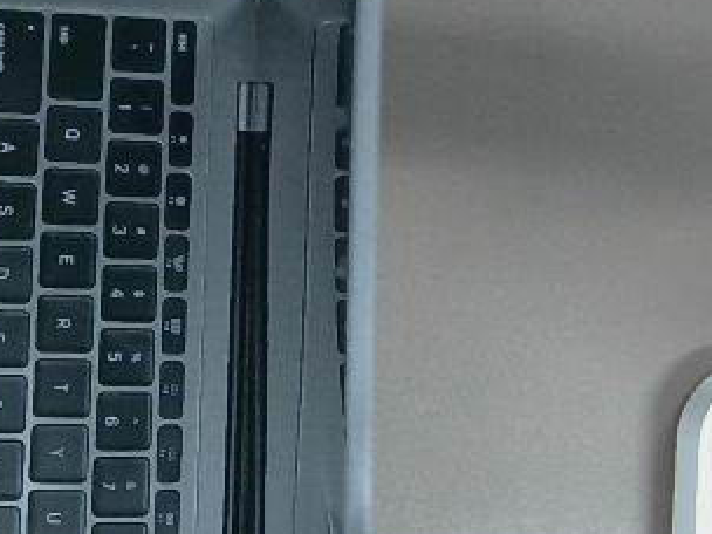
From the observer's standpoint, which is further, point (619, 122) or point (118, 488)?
point (619, 122)

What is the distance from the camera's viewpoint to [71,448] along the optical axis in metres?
0.33

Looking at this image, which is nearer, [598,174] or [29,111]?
[29,111]

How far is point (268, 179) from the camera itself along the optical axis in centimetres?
34.8

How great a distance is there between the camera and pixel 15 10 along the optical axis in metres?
0.32

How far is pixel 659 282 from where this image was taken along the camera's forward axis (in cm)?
38.8

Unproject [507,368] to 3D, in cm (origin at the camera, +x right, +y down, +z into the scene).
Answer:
(5.0, 3.4, 37.1)

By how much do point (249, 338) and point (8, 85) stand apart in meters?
0.11

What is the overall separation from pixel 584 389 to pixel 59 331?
176mm

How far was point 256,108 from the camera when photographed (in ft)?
1.13

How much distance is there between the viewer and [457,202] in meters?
0.37

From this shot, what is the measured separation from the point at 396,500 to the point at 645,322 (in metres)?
0.11

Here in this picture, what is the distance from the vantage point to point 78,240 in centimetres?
32.9

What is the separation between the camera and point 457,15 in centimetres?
36.7

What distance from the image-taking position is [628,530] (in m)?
0.38

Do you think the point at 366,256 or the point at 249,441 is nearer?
the point at 366,256

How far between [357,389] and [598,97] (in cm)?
27.7

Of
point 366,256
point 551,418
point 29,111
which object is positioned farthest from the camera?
point 551,418

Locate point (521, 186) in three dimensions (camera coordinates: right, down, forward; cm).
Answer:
(5.6, -2.8, 37.3)

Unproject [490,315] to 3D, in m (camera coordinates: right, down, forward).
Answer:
(0.044, 0.016, 0.370)

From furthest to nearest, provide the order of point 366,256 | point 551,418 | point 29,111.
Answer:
point 551,418 > point 29,111 > point 366,256

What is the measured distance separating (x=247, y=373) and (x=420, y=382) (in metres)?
0.06

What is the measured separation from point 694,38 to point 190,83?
0.18 m
